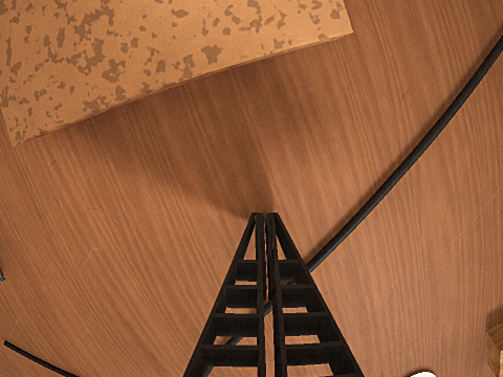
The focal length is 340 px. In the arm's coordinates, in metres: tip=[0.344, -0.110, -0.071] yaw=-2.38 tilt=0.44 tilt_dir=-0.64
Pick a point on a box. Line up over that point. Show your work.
Box: pixel (150, 4)
Where the gripper would land: (264, 216)
Gap right in the image: about -0.039 m
Gap up in the image: about 0.084 m
Image right, in the arm's axes = (cos(yaw), sin(yaw)) = (cos(-2.38), sin(-2.38)) = (-0.724, -0.690)
Image up, in the arm's axes = (-sin(yaw), cos(yaw)) = (0.690, -0.724)
Move = gap right * image right + gap up * image up = -0.039 * (-0.724, -0.690) + 0.084 * (0.690, -0.724) = (0.086, -0.034) m
Target = tip + move = (0.344, -0.110) + (0.086, -0.034) = (0.430, -0.144) m
Length of the move = sqrt(0.086^2 + (-0.034)^2) = 0.092 m
Lined up to begin with (within 0.02 m)? 0.092 >= 0.02, so no
